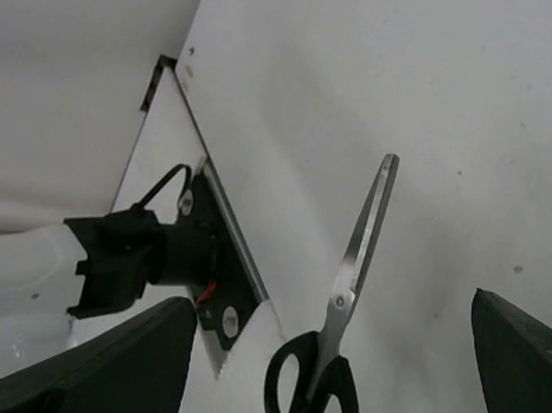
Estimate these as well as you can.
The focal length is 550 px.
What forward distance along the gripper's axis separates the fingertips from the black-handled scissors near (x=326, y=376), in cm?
3.4
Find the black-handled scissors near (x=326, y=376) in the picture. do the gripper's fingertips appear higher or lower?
higher
